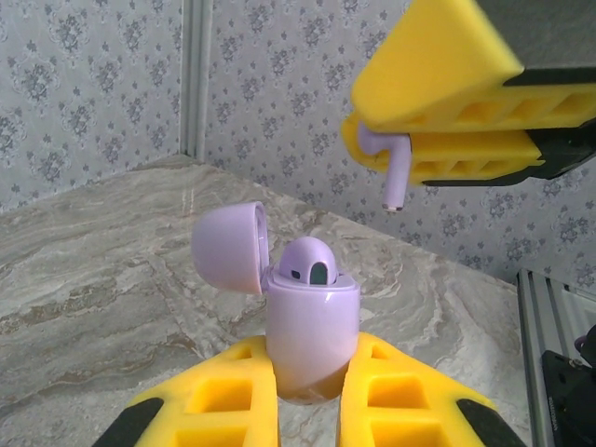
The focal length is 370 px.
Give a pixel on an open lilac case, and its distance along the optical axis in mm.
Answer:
(312, 317), 69 mm

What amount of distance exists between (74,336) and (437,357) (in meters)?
0.399

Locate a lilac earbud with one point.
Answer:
(395, 172)

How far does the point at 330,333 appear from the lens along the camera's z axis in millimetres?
70

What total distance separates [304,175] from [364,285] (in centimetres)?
30.7

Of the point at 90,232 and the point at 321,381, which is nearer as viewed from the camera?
the point at 321,381

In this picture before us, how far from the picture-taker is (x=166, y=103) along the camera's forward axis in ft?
2.445

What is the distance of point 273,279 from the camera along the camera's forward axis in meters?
0.075

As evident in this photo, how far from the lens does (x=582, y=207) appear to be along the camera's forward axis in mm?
553

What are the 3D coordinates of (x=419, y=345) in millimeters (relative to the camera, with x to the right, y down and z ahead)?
(150, 148, 443)

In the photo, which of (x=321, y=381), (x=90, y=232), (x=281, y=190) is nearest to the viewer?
(x=321, y=381)

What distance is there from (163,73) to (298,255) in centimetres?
74.8

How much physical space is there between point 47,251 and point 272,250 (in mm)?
293

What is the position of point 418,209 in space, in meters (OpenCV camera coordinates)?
(0.224, -0.027, 0.666)

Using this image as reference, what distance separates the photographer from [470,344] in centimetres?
46.0

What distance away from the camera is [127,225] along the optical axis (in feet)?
1.751

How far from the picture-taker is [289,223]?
629mm

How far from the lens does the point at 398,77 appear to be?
0.082 metres

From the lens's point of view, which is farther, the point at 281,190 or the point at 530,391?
the point at 281,190
